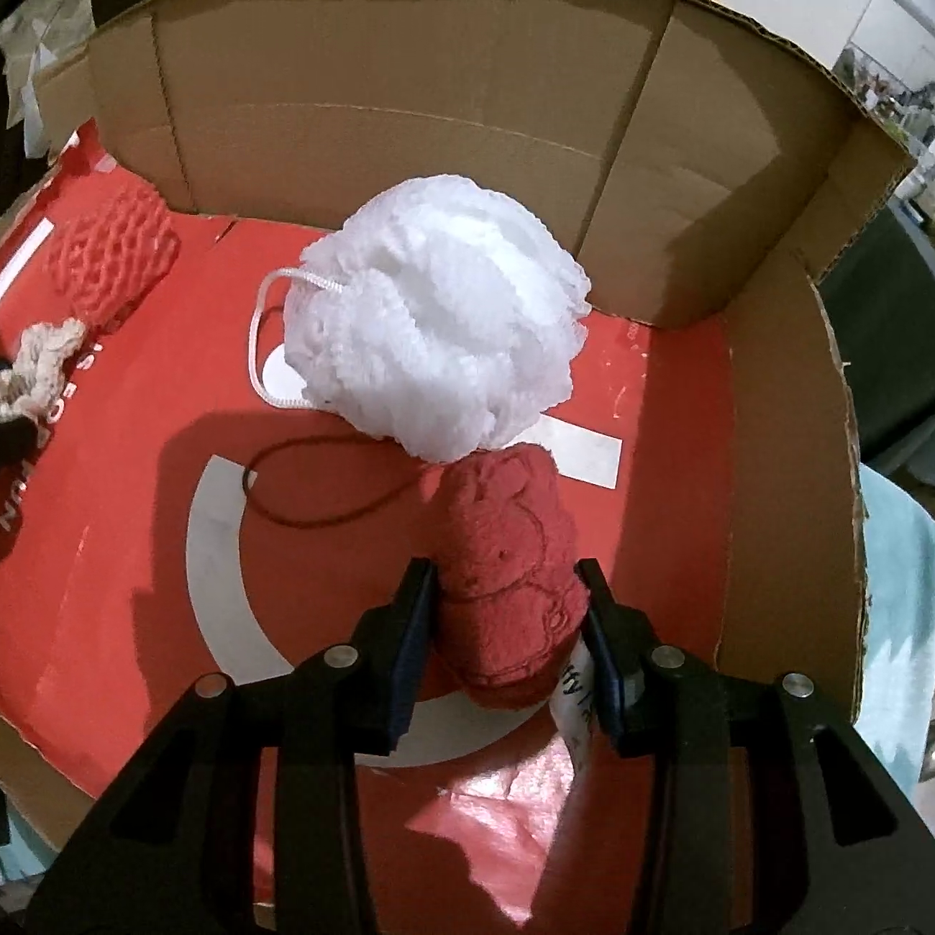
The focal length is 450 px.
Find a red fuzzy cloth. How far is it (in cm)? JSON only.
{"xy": [513, 602], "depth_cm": 9.5}
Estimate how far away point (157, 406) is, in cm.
13.0
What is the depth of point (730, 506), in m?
0.122
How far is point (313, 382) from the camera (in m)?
0.125
